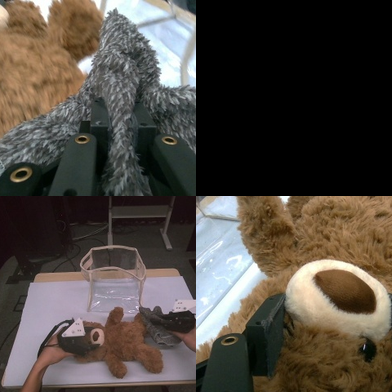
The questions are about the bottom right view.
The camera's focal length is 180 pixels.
(1) What's the actual width across the cream muzzle located at (339, 294)? I need it in inches.
Solution: around 2.3 in
(2) I'm trying to tell which is farther from the camera, the bear located at (359, 233) or the cream muzzle located at (339, 294).
Solution: the bear
